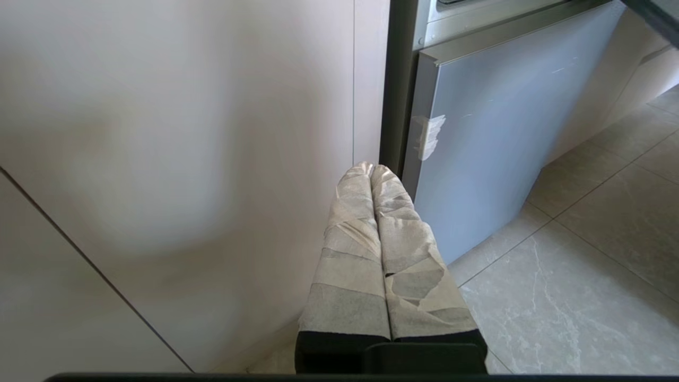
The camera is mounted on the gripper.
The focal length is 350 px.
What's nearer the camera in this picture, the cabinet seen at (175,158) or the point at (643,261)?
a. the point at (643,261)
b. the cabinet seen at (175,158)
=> b. the cabinet seen at (175,158)
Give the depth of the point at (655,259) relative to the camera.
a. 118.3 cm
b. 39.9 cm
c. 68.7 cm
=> a. 118.3 cm
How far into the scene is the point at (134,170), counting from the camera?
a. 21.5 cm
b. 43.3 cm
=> b. 43.3 cm
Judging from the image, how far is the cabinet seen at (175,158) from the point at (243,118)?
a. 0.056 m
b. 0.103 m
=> b. 0.103 m
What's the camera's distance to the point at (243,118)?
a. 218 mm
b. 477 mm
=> b. 477 mm
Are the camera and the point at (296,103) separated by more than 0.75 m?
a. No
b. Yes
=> a. No
